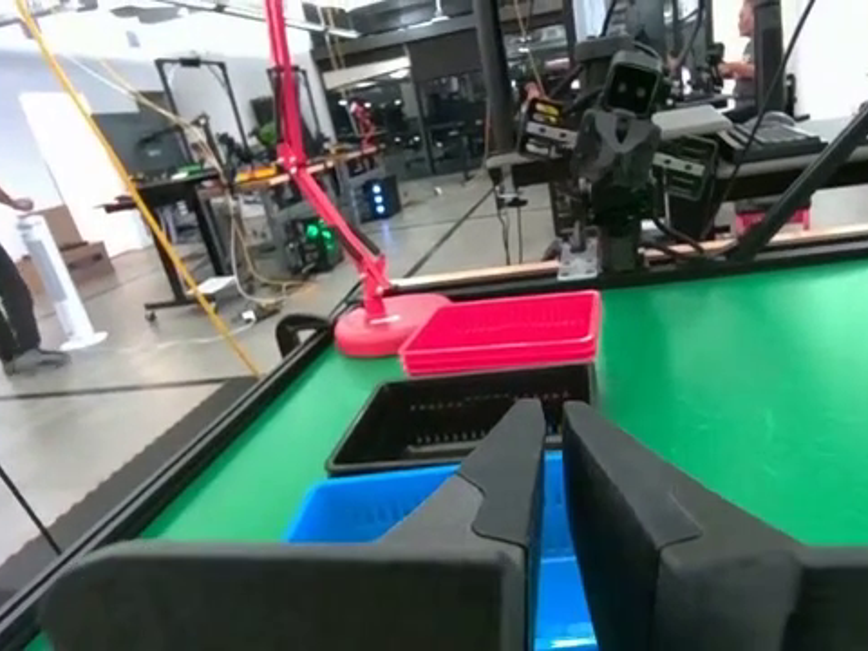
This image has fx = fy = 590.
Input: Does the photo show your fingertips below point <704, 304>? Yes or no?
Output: Yes.
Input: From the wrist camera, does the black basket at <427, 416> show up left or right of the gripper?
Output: Looks like left.
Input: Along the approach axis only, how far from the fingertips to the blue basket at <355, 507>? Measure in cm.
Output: Roughly 16 cm.
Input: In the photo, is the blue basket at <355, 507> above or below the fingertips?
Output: The blue basket at <355, 507> appears below the fingertips in the photo.
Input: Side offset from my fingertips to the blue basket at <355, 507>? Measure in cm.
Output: Looks like 8 cm to the left.
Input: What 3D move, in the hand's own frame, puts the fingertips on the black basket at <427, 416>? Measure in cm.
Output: Shift 6 cm to the left, 15 cm down and 28 cm forward.
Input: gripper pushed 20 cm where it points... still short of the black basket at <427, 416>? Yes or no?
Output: Yes.
